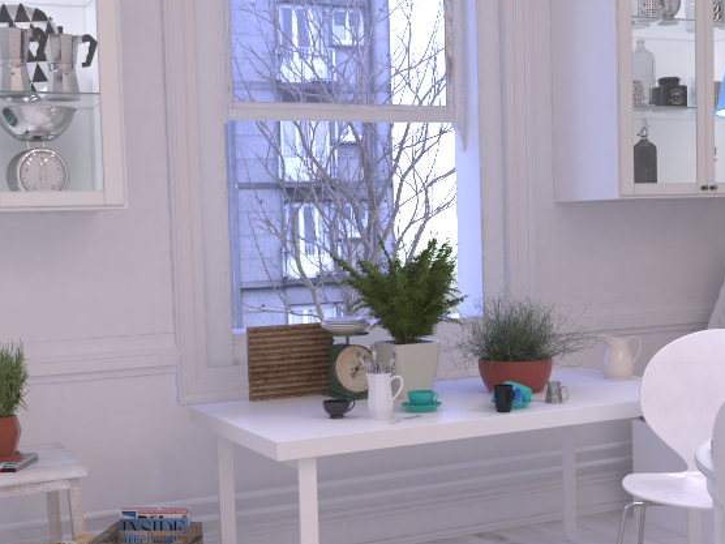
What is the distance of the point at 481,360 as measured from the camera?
12.1ft

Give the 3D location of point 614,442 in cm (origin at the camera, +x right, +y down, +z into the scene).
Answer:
(101, 68, 462)

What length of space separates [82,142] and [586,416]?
1659 mm

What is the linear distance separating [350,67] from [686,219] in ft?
5.21

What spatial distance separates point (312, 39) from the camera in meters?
4.23

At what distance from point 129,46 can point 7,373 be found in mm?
1231

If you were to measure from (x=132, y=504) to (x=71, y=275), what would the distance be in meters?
0.78

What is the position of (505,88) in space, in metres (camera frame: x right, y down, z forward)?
(0.54, -0.70, 4.43)

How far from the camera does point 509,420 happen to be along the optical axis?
10.7 feet

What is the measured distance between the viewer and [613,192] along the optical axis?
421 cm

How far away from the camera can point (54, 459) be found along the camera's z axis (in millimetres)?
3229

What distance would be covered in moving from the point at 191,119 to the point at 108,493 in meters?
1.27

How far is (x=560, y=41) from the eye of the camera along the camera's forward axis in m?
4.46

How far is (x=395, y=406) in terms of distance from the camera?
3.48m

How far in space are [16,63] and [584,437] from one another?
2.64 meters

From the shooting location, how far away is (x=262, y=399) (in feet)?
12.0

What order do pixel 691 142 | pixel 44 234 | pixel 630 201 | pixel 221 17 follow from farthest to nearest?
1. pixel 630 201
2. pixel 691 142
3. pixel 221 17
4. pixel 44 234

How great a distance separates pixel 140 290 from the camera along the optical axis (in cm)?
381

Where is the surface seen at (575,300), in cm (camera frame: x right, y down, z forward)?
(85, 11, 459)

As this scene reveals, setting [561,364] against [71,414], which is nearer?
[71,414]

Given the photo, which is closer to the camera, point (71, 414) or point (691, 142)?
point (71, 414)

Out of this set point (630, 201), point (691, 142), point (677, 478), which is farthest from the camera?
point (630, 201)

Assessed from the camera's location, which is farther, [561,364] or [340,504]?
[561,364]
